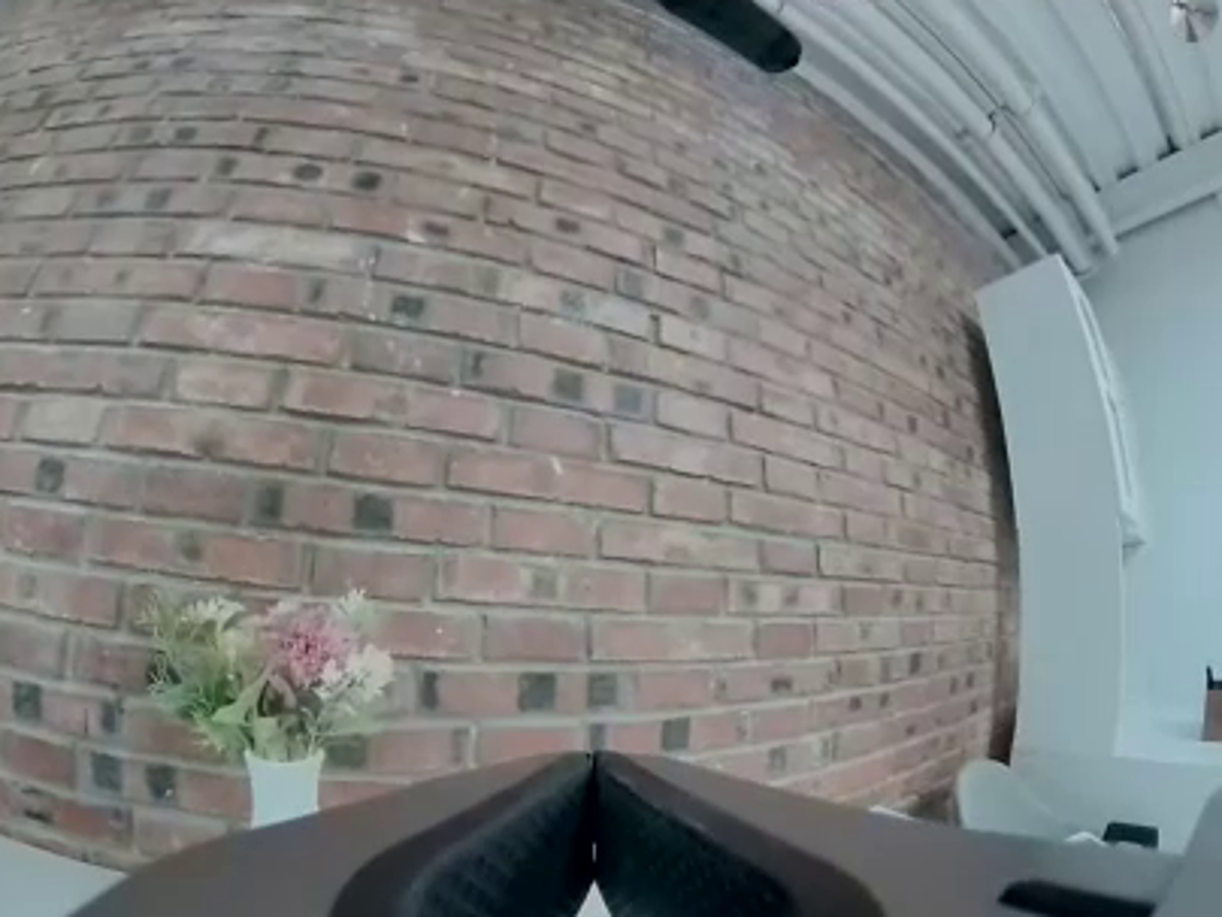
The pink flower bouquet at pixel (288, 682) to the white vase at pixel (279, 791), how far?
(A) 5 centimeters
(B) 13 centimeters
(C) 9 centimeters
C

